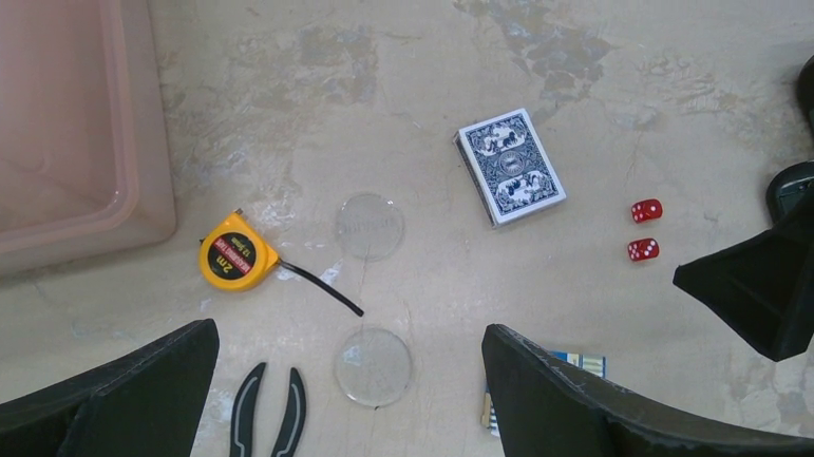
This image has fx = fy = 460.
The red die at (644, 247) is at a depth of 15.2 inches.
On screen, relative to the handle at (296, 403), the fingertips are higher.
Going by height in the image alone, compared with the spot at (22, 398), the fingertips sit higher.
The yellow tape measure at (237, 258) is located 9.9 inches from the end effector's fingertips.
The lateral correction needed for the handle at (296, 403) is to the left.
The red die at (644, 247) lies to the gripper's right.
